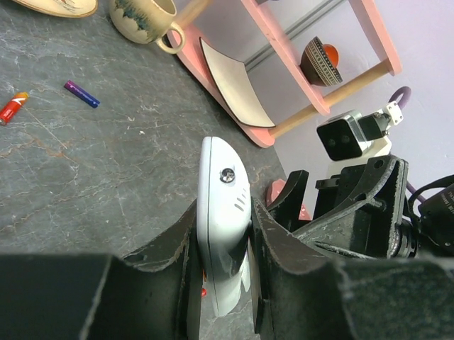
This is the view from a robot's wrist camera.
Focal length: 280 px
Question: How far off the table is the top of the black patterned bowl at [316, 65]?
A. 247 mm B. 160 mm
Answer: A. 247 mm

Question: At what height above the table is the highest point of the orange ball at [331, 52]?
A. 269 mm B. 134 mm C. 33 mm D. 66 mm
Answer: A. 269 mm

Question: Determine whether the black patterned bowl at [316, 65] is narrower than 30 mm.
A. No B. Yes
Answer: A. No

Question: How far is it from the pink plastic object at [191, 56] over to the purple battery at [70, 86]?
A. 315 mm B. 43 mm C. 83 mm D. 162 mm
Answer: A. 315 mm

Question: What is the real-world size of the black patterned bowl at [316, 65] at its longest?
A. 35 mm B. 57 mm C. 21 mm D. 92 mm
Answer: D. 92 mm

